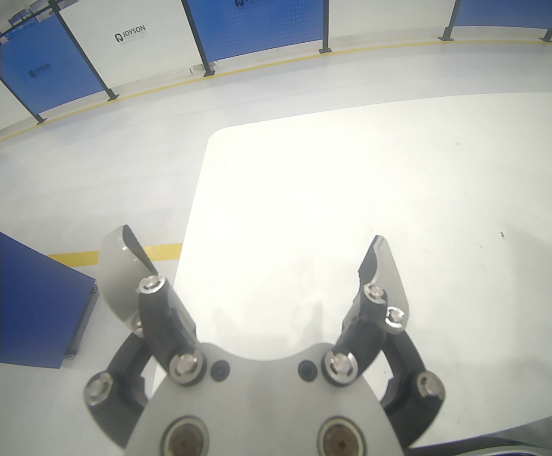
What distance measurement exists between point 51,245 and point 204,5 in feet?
9.404

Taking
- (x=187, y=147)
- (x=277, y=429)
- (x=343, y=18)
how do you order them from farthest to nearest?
(x=343, y=18), (x=187, y=147), (x=277, y=429)

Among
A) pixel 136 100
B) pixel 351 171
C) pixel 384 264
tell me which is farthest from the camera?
pixel 136 100

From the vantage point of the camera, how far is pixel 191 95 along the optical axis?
2397 millimetres

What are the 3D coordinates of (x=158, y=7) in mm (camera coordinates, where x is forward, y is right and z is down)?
(2108, -1246, -2493)

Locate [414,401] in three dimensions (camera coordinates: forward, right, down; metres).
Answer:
(0.060, 0.046, 0.054)

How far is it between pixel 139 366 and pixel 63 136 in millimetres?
3773

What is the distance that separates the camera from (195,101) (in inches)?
90.37

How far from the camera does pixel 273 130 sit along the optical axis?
498 millimetres

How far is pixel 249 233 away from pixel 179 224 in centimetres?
121.1

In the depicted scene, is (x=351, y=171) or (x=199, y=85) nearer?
(x=351, y=171)

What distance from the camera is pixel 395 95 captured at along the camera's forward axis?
175.2cm

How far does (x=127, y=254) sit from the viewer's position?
86mm

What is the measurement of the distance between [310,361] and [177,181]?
5.831 ft

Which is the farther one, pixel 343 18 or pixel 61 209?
pixel 343 18

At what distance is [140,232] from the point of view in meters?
1.424

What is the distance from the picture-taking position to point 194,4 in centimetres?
211.9

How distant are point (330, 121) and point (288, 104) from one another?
1.707 meters

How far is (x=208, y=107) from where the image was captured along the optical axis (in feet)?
7.122

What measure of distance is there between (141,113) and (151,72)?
86.2 centimetres

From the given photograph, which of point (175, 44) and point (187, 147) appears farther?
point (175, 44)

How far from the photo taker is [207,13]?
219.4cm

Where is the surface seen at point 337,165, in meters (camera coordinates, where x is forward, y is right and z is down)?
(0.396, 0.133, -0.120)
